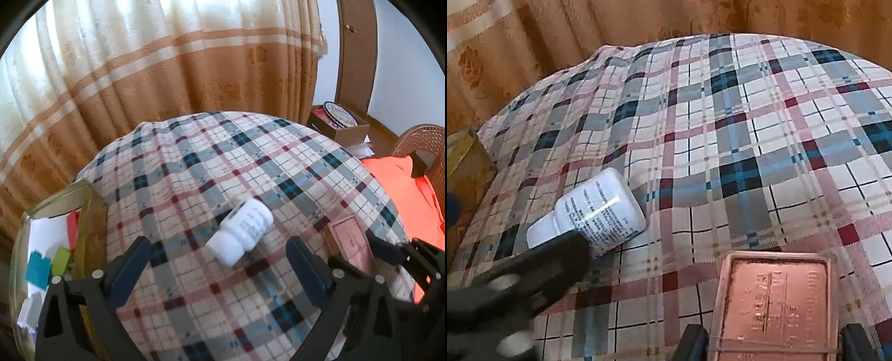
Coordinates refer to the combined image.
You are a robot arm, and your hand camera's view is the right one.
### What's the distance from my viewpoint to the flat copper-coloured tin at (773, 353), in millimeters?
98 mm

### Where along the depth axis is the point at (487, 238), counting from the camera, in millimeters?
244 mm

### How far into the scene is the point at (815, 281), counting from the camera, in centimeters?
11.0 cm

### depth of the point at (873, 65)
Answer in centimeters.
21.9 cm

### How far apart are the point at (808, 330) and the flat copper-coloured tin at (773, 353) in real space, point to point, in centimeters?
1.3 cm

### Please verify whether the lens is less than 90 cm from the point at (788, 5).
yep

